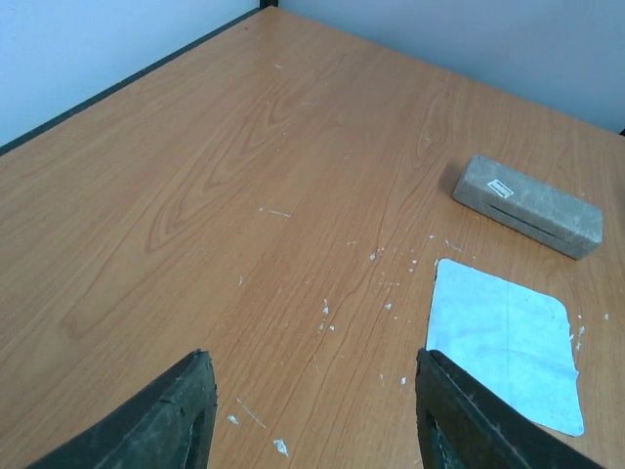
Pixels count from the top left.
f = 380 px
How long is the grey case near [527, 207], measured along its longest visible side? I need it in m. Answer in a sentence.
The maximum extent of the grey case near [527, 207] is roughly 0.162m.
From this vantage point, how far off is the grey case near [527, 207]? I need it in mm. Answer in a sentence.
In this image, the depth of the grey case near [527, 207] is roughly 420mm.
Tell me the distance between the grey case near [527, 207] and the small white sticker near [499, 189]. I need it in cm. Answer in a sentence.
The 3D distance between the grey case near [527, 207] and the small white sticker near [499, 189] comes to 3.6cm.
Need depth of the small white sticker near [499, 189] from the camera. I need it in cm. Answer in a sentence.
Looking through the camera, the small white sticker near [499, 189] is about 43.2cm away.
